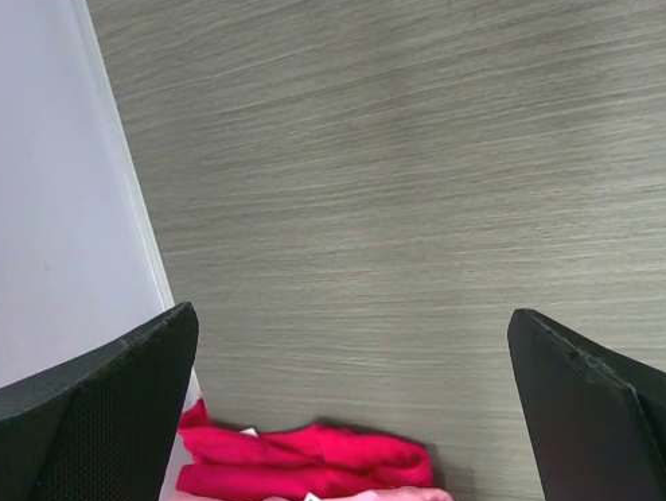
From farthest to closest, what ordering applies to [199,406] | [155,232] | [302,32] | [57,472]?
[199,406], [155,232], [302,32], [57,472]

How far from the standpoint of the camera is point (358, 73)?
0.323 m

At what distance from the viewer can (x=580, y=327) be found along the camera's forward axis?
30.8 cm

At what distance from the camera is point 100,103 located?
0.433m

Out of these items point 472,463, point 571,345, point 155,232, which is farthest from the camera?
point 155,232

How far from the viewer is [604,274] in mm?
293

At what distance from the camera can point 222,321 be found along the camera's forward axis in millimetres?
434

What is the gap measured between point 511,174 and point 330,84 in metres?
0.126

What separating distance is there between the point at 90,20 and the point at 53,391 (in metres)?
0.392

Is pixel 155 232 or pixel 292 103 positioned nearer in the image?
pixel 292 103

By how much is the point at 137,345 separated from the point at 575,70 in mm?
257

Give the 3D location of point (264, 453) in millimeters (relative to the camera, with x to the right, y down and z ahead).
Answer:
(-56, 167, 438)

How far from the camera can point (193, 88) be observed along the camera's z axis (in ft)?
1.244

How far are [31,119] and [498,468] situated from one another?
0.429m

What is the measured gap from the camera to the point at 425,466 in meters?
0.371

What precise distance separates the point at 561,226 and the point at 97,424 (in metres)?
0.269

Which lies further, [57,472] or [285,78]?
[285,78]

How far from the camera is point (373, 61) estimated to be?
31.6 centimetres

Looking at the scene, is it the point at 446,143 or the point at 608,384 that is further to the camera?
the point at 446,143

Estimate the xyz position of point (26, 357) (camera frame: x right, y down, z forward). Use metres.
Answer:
(-0.225, 0.079, 0.401)

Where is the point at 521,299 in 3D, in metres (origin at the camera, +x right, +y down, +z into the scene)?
(0.116, 0.030, 0.319)

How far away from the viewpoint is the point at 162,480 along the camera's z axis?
124 mm
